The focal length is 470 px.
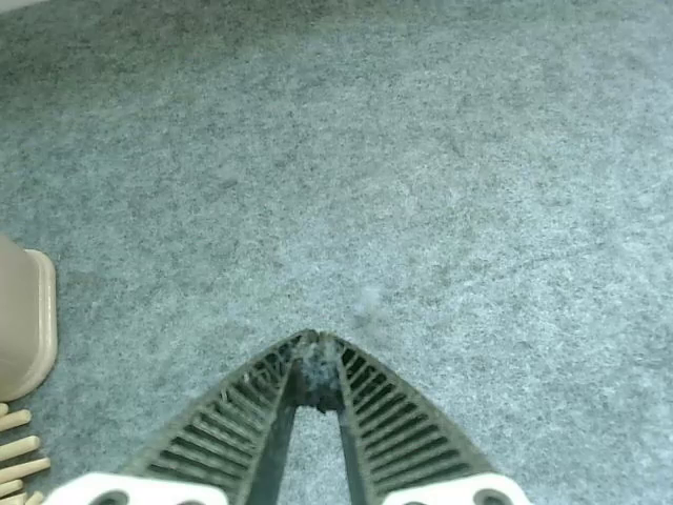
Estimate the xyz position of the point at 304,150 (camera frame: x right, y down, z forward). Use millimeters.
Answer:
(-24, -55, 254)

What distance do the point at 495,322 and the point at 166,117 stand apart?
0.685 feet

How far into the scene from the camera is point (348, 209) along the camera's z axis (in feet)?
0.77

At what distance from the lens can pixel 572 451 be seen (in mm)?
177

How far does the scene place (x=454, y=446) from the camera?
0.272 feet

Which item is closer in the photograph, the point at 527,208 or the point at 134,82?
the point at 527,208

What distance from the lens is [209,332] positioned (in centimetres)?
20.6

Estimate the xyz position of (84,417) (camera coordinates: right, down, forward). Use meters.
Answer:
(-0.107, 0.066, 0.192)

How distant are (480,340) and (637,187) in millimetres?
115

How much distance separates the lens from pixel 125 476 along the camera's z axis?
0.07 m

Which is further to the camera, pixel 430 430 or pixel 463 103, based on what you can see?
pixel 463 103

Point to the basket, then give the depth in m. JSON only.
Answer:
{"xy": [22, 316], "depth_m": 0.196}

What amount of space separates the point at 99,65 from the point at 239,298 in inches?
7.47

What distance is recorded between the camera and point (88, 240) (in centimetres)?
23.3

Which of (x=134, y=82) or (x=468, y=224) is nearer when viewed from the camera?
(x=468, y=224)

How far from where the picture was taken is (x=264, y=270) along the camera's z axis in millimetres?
219

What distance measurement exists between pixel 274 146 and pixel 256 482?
0.20 m

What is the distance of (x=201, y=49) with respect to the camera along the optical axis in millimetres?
297
